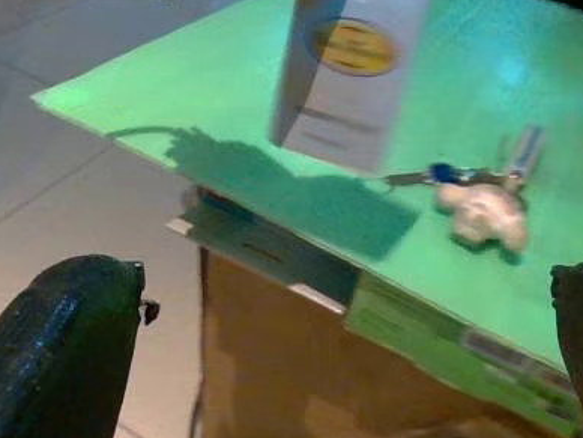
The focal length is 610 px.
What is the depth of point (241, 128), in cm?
37.8
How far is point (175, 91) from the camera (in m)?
0.40
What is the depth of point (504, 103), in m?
0.45
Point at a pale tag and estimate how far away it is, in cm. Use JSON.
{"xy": [359, 3], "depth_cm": 23.8}
